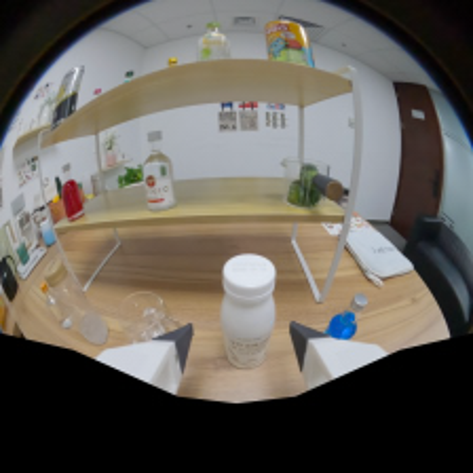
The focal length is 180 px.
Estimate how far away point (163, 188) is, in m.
0.20
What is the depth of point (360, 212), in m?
2.16
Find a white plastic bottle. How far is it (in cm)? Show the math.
Location: (248, 311)
Opposite edges: (222, 310), (273, 310)
Size in pixels = 273 − 222 = 51 px
Real size ≈ 3.8 cm
Depth = focal length × real size / size in pixels = 180 × 3.8 / 51 = 13.4 cm
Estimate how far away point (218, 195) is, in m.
0.26
